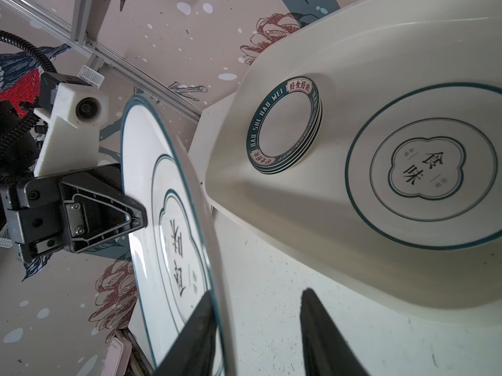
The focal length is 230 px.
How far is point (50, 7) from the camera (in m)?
0.615
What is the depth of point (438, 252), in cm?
22.6
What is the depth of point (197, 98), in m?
0.845
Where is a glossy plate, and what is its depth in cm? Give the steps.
Location: (451, 161)
Opposite edges: (443, 84), (459, 248)
Apparent size = √((459 - 443)² + (248 - 84)²) = 165 px
Real size ≈ 18.1 cm
Depth = focal length · real size / apparent size = 230 · 18.1 / 165 = 25.2 cm
